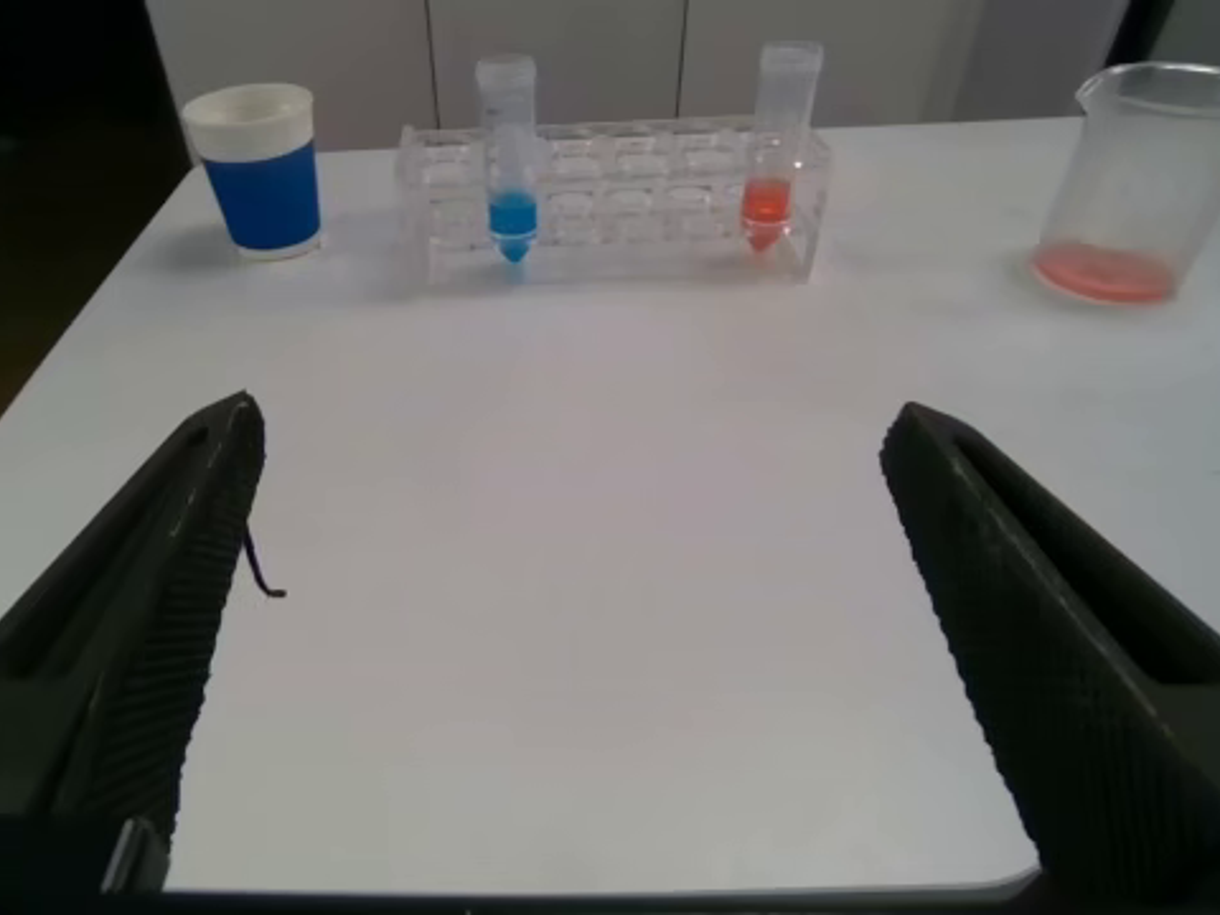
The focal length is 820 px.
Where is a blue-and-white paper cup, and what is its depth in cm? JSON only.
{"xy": [247, 123], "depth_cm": 46.8}
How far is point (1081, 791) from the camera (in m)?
0.076
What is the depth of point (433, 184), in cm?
46.7
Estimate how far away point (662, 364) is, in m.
0.425
